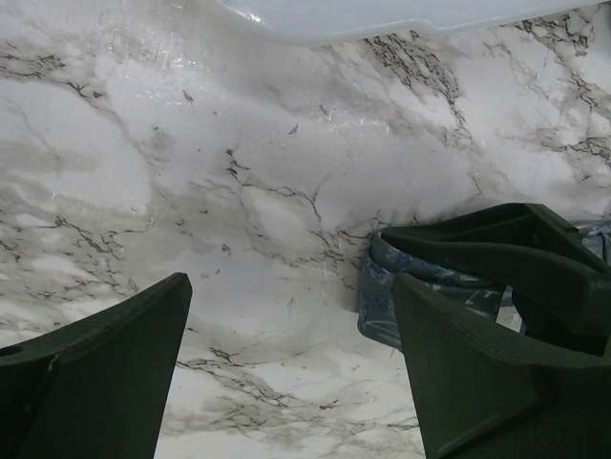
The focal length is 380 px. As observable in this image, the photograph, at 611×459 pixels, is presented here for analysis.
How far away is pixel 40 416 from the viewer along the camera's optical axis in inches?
2.61

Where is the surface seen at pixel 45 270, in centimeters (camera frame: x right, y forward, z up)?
(-13.8, 19.4, -1.9)

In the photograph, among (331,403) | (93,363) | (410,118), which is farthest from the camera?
(331,403)

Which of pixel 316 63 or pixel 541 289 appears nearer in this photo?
pixel 541 289

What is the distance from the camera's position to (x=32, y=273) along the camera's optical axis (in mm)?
193

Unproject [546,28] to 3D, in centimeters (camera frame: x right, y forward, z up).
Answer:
(13.9, 21.7, 12.0)

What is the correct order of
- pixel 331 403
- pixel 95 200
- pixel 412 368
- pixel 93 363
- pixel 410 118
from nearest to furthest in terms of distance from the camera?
pixel 93 363 → pixel 412 368 → pixel 95 200 → pixel 410 118 → pixel 331 403

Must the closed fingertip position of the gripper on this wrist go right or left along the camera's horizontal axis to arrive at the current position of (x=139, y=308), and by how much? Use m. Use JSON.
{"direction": "left", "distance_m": 0.041}

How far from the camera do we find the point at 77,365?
0.077 metres

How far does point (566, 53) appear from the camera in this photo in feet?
0.737

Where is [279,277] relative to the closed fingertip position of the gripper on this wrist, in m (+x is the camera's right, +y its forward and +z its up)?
(-0.011, 0.077, -0.007)

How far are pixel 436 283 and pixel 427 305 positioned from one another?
9.1 centimetres

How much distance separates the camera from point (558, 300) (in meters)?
0.136

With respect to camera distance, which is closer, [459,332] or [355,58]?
[459,332]

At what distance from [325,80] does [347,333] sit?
157mm

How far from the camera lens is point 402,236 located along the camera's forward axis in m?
0.206

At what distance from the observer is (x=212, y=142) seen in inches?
7.64

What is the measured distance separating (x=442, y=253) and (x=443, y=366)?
0.332ft

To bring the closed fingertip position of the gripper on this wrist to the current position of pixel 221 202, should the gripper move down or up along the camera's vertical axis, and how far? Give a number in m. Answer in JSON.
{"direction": "up", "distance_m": 0.036}

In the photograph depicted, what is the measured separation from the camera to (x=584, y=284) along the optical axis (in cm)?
12.5

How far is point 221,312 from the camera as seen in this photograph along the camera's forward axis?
0.735 ft

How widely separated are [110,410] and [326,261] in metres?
0.154

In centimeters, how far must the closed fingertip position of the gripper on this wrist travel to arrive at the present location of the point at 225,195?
7.8

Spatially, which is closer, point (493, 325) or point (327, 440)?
point (493, 325)

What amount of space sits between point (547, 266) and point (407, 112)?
0.114 m

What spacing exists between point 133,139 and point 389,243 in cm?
14.5

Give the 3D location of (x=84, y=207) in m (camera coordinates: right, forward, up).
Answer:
(-0.114, 0.189, 0.013)
